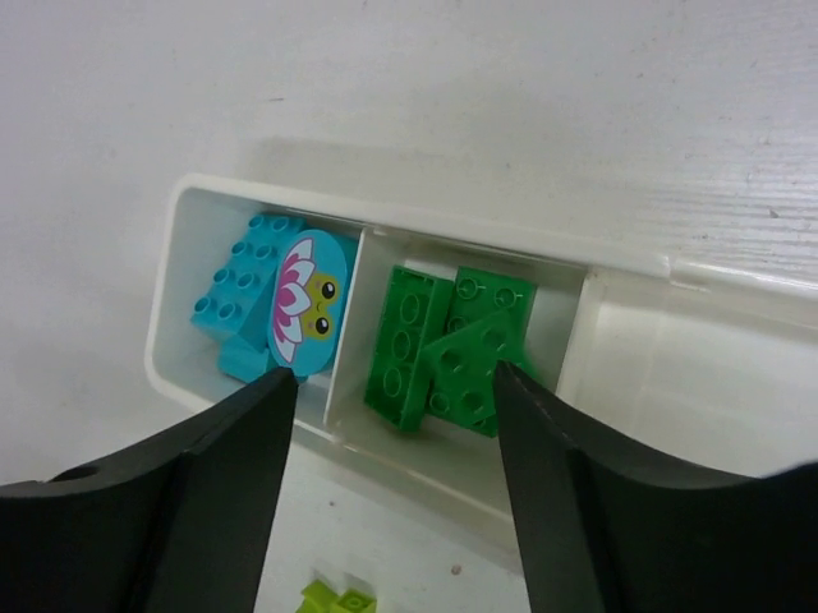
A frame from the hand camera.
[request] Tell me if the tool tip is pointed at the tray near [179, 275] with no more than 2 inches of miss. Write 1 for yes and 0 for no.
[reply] 0
